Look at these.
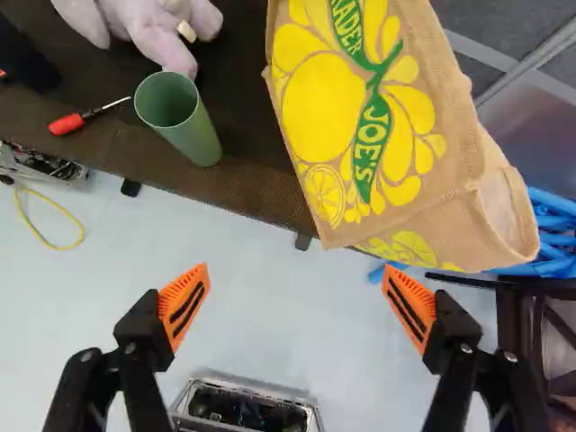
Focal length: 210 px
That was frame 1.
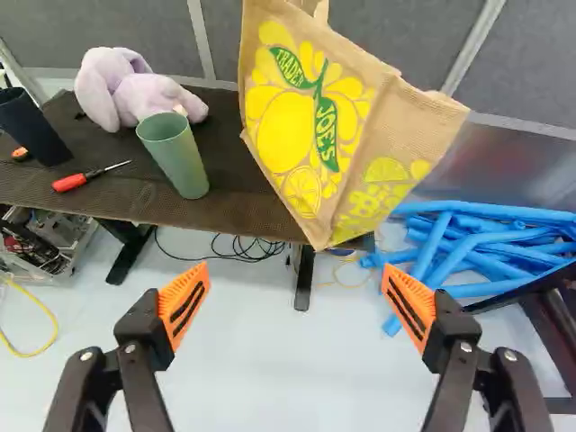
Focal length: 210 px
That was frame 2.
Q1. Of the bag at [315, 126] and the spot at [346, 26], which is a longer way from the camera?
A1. the spot at [346, 26]

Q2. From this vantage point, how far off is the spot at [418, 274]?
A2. ~0.987 metres

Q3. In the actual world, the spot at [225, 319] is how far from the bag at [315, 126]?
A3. ~0.863 metres

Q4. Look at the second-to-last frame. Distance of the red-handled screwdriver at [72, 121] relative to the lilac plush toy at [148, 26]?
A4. ~0.246 metres

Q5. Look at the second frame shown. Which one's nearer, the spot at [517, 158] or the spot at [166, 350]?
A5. the spot at [166, 350]

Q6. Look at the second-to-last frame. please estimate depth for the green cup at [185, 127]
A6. ~0.302 metres

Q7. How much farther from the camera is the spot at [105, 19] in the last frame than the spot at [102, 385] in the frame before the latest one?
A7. 0.582 metres

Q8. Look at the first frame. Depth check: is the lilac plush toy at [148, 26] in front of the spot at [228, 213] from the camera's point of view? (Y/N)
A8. Y

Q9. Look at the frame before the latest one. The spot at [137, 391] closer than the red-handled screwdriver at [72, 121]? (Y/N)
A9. Y

